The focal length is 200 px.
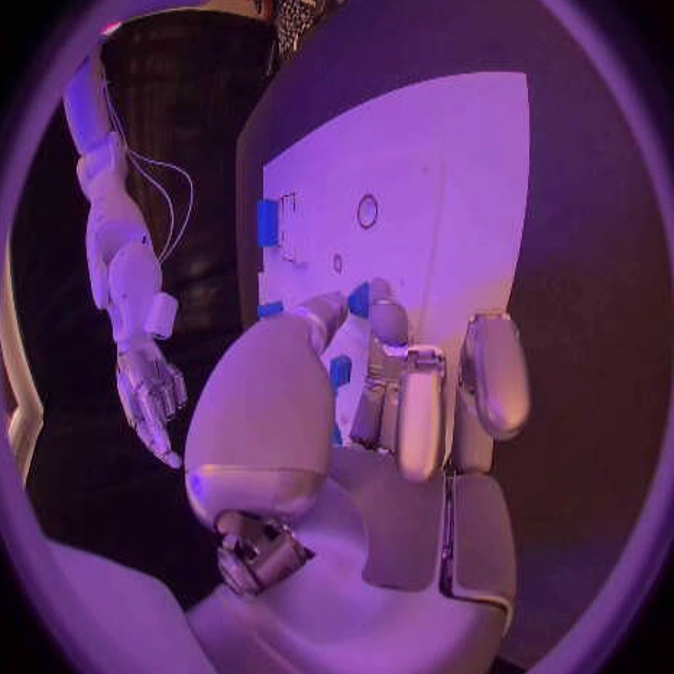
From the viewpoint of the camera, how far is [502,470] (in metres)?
0.090

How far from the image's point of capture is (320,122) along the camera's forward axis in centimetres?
15.8

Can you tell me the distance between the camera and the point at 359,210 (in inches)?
5.56

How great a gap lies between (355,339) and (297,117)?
0.239 metres

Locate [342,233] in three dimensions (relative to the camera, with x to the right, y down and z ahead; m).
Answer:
(0.004, -0.072, 0.161)

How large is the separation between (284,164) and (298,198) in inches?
3.52

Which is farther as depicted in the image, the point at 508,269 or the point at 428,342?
the point at 428,342

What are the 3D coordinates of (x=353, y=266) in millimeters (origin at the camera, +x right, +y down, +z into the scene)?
(14, -46, 158)

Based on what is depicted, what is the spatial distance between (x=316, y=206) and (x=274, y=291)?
0.158 m

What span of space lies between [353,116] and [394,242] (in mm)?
102

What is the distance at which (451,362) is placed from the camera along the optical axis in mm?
108

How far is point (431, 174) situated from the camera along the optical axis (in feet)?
0.306

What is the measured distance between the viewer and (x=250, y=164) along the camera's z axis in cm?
35.2

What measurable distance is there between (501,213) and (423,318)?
0.069 m

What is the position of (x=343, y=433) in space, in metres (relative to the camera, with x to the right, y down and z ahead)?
(0.008, 0.094, 0.230)

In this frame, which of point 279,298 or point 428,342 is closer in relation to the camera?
point 428,342

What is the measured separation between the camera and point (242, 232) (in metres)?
0.456

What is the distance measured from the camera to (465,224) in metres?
0.086

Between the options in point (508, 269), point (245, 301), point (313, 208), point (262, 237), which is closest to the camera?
point (508, 269)

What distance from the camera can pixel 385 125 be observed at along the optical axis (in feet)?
0.352

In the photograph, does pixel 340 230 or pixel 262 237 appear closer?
pixel 340 230

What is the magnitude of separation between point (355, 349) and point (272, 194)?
0.238 m

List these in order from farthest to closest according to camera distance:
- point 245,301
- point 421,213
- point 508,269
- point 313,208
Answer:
point 245,301 → point 313,208 → point 421,213 → point 508,269
